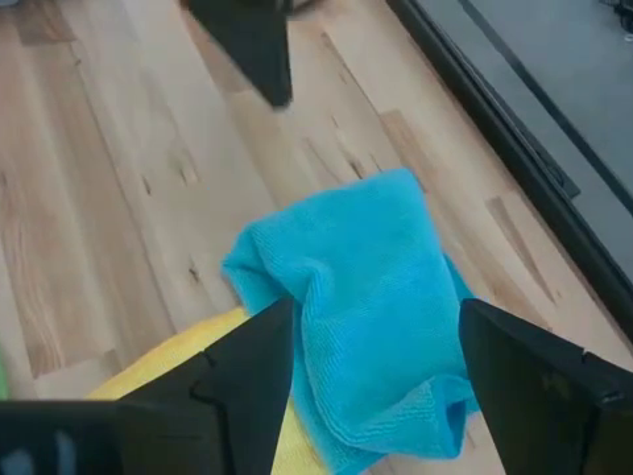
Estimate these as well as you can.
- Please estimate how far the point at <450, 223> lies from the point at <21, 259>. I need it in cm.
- 31.0 centimetres.
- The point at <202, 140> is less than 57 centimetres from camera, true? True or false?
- True.
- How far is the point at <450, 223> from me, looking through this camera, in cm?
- 35.6 centimetres.
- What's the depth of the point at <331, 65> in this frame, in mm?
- 413 millimetres.
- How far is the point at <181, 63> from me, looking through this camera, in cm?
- 37.6 centimetres.
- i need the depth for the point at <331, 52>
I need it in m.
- 0.422 metres.
